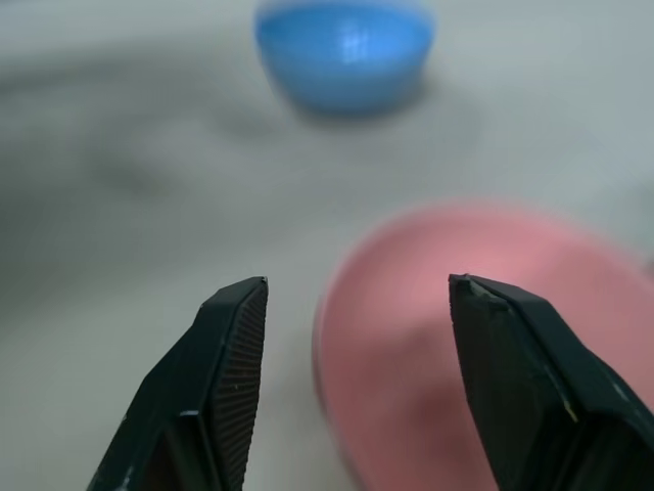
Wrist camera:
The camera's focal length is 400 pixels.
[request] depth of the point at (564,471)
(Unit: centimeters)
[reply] 6.1 cm
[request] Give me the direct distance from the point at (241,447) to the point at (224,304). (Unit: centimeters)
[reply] 2.6 cm
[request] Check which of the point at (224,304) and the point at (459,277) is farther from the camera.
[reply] the point at (459,277)
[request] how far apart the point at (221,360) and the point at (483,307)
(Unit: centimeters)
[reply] 5.2 cm
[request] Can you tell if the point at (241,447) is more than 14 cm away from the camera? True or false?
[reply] false
